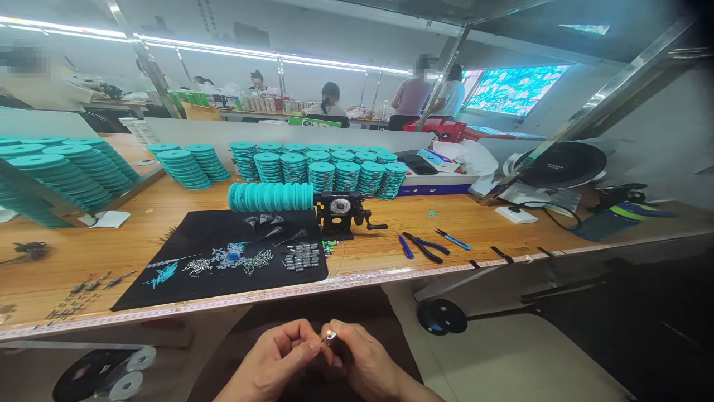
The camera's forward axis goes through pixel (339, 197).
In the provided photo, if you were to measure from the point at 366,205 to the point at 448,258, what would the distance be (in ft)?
1.00

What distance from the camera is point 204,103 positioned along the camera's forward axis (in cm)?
182.5

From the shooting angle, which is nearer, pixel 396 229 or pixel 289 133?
pixel 396 229

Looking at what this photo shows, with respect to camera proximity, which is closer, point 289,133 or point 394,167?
point 394,167

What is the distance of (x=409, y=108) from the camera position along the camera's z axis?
2023 mm

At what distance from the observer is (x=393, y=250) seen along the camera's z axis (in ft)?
1.50

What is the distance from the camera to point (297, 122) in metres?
1.10

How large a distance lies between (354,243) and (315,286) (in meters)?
0.16

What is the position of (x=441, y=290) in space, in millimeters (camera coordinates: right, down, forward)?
(498, 603, 859)

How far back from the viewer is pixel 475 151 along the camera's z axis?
30.02 inches

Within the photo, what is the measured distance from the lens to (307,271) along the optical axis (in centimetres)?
37.5

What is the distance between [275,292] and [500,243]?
0.64 metres

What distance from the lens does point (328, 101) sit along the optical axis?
164.0 centimetres

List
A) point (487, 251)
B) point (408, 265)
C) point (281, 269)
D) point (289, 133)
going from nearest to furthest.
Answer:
point (281, 269) → point (408, 265) → point (487, 251) → point (289, 133)

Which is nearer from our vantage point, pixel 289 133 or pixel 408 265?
pixel 408 265

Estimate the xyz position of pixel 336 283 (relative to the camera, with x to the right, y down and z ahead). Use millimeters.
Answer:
(-7, 235, 361)

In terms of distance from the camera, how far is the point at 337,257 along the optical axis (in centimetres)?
41.4

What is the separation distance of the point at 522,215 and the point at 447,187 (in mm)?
278

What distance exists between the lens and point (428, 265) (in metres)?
0.42

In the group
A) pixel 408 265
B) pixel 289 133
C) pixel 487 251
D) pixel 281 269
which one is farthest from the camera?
pixel 289 133

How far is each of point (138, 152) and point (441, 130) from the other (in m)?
1.61

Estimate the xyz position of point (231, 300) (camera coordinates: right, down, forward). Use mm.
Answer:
(-198, 247, 317)

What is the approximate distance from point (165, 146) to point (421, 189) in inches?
35.41
